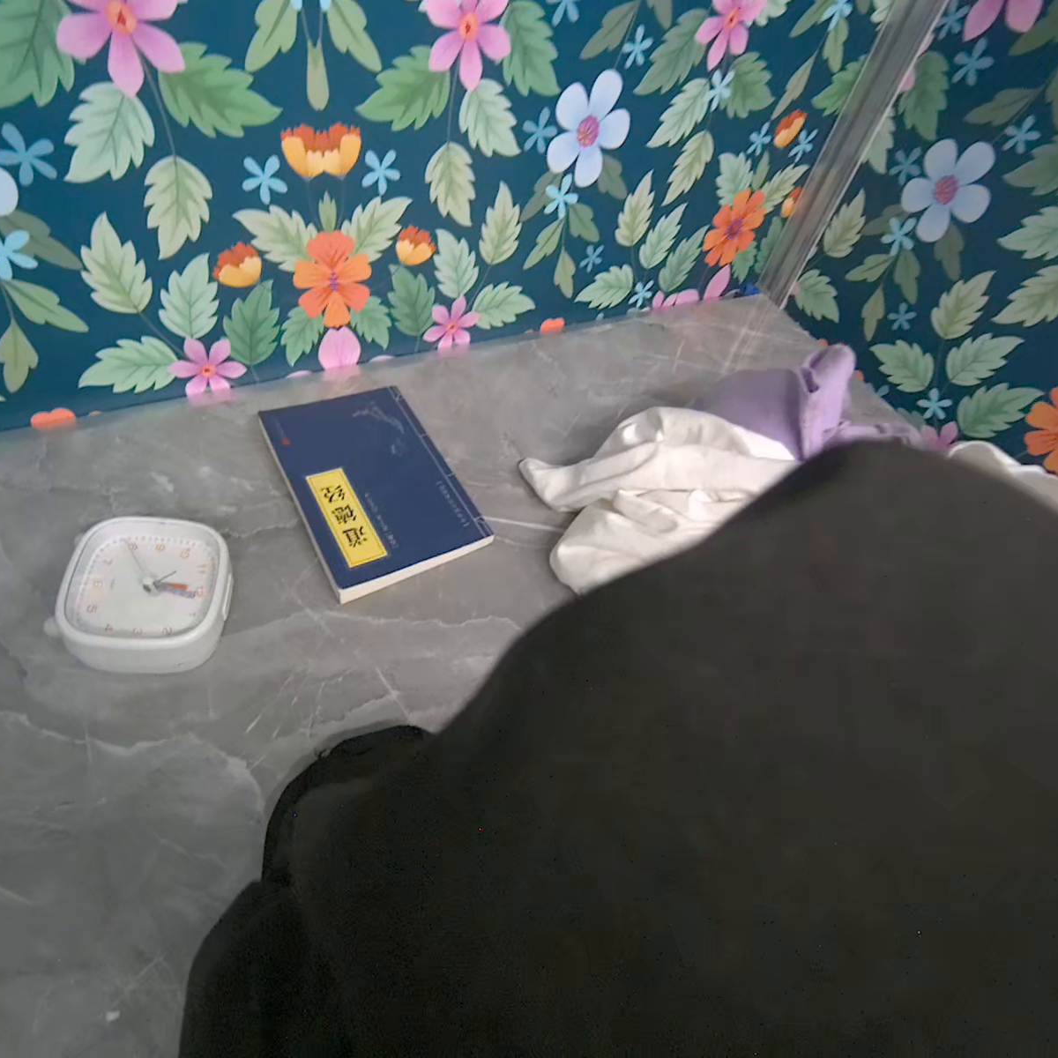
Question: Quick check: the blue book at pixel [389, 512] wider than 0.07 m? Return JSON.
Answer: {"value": true}

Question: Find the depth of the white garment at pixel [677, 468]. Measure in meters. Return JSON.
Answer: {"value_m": 0.41}

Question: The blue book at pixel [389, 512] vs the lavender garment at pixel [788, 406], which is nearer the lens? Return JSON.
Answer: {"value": "lavender garment"}

